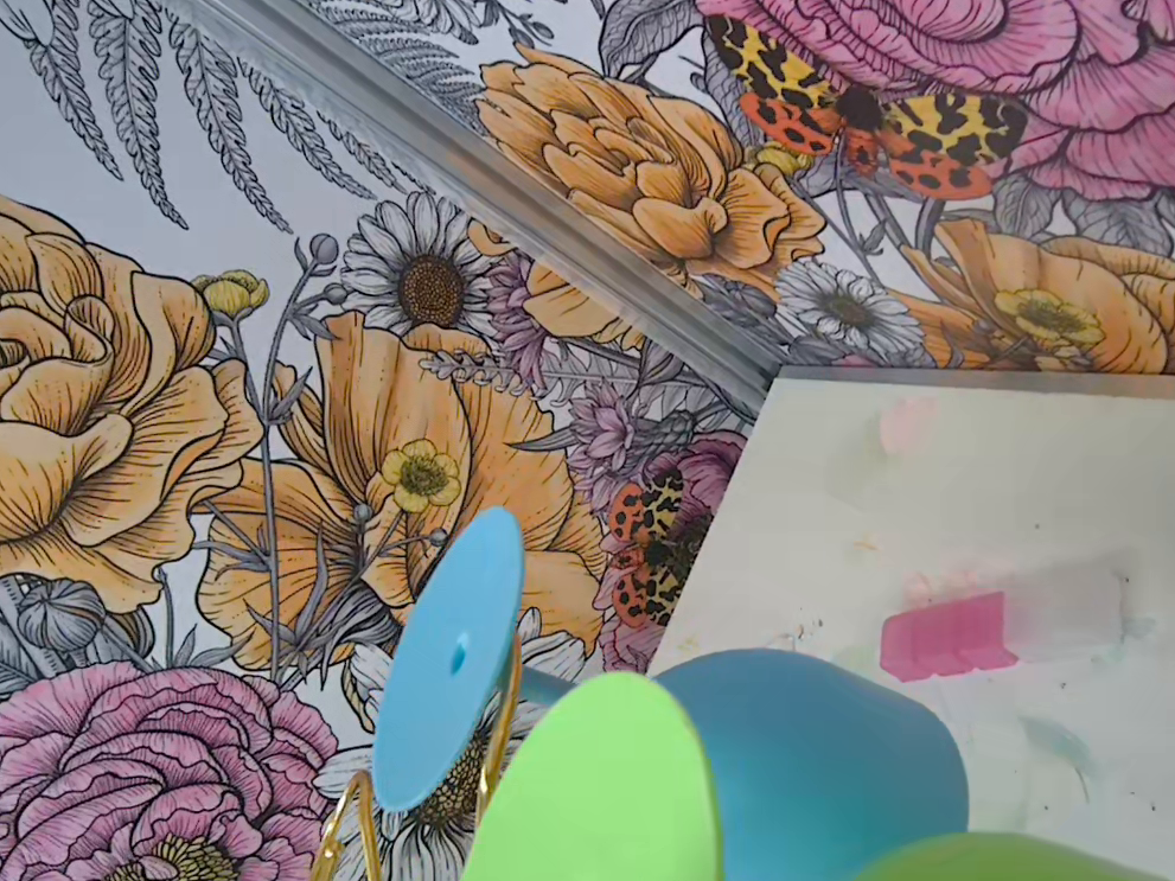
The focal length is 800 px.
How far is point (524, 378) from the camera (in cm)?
70.8
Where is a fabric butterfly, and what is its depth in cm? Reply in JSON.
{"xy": [944, 133], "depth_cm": 37.8}
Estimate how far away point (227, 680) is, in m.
0.635
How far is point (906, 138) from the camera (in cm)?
39.5
